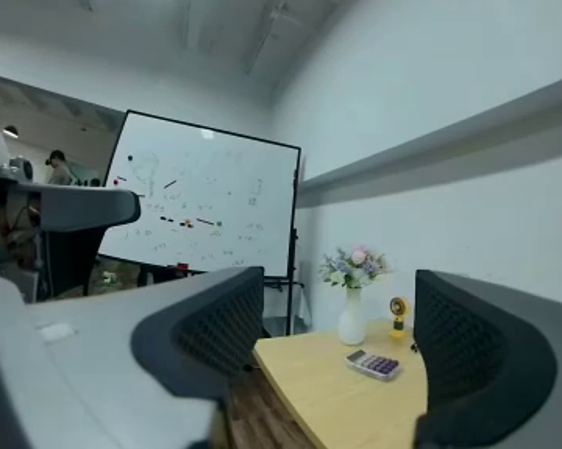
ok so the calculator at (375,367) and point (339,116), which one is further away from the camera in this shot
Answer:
Point (339,116).
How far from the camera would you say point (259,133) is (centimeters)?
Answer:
About 272.6 centimeters.
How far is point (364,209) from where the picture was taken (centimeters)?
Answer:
About 120.2 centimeters.
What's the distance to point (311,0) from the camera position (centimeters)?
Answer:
About 138.8 centimeters.
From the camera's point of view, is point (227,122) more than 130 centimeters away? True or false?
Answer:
True.
